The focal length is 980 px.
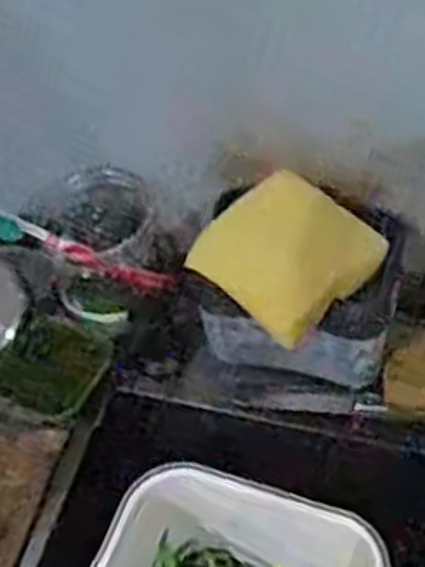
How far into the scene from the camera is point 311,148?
2.216ft

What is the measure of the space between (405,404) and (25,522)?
10.88 inches

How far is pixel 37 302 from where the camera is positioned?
739 mm

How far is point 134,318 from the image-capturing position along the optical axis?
72.9 cm

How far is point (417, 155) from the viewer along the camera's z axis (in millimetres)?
655

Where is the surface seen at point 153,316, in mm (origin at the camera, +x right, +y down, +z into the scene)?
(-43, 25, 727)

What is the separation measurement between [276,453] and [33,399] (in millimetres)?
181

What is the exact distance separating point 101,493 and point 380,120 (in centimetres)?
32.5

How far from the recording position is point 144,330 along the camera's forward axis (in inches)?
28.67

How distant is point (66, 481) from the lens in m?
0.71

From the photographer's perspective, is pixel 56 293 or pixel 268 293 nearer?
pixel 268 293

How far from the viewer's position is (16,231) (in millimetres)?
684

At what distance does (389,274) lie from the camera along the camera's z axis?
66.9 cm

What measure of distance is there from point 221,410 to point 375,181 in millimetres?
197

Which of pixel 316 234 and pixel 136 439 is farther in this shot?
pixel 136 439

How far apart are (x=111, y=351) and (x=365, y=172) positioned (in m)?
0.23

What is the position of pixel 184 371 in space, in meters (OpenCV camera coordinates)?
(-0.020, 0.064, 0.714)

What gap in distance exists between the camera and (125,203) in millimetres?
724

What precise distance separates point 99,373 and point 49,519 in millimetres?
109

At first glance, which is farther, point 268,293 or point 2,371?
point 2,371

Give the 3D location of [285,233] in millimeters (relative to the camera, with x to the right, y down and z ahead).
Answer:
(49, -33, 648)
